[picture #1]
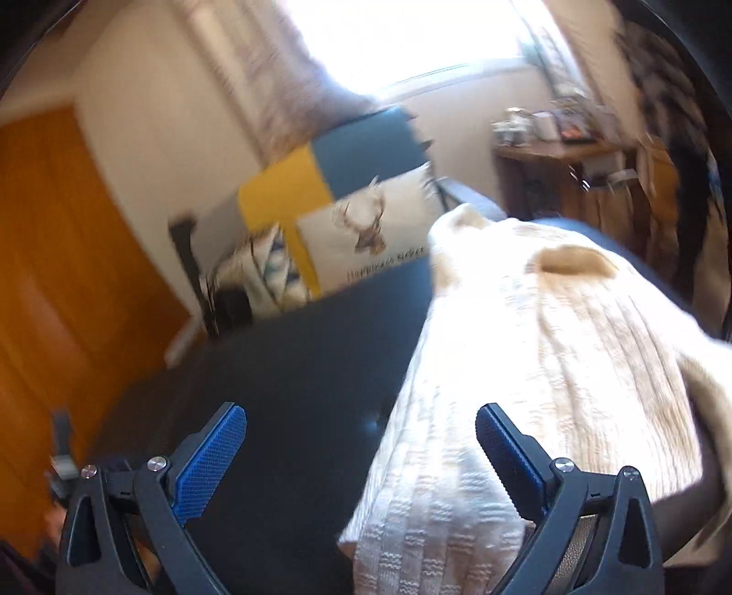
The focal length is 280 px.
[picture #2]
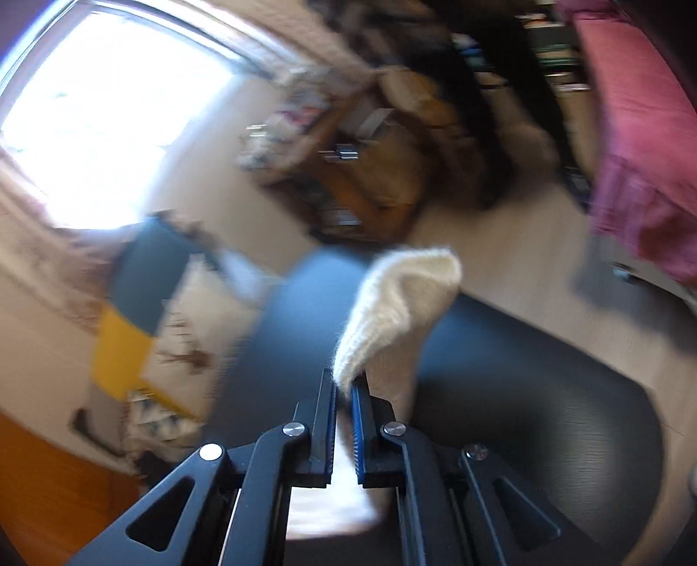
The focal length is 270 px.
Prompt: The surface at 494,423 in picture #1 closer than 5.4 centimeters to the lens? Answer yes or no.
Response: No

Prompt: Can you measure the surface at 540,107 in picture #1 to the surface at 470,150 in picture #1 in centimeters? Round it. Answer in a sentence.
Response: The surface at 540,107 in picture #1 and the surface at 470,150 in picture #1 are 44 centimeters apart.

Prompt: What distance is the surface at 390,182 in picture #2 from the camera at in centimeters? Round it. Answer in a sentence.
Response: Relative to the camera, the surface at 390,182 in picture #2 sits at a depth of 87 centimeters.

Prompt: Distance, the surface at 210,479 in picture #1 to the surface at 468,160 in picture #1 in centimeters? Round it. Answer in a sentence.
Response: Going straight from the surface at 210,479 in picture #1 to the surface at 468,160 in picture #1 covers 127 centimeters.

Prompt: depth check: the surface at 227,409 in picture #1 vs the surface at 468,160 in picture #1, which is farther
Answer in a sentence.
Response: Between the surface at 227,409 in picture #1 and the surface at 468,160 in picture #1, the one lying at greater depth is the surface at 468,160 in picture #1.

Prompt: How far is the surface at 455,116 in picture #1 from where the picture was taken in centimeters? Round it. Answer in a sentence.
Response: The camera depth at the surface at 455,116 in picture #1 is 91 centimeters.

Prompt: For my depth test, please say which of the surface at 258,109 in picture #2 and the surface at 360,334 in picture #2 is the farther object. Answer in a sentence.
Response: Of the two, the surface at 258,109 in picture #2 and the surface at 360,334 in picture #2, the farther is the surface at 258,109 in picture #2.

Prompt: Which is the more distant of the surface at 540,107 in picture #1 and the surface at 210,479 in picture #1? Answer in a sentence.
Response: Of the surface at 540,107 in picture #1 and the surface at 210,479 in picture #1, the one with the larger depth is the surface at 540,107 in picture #1.

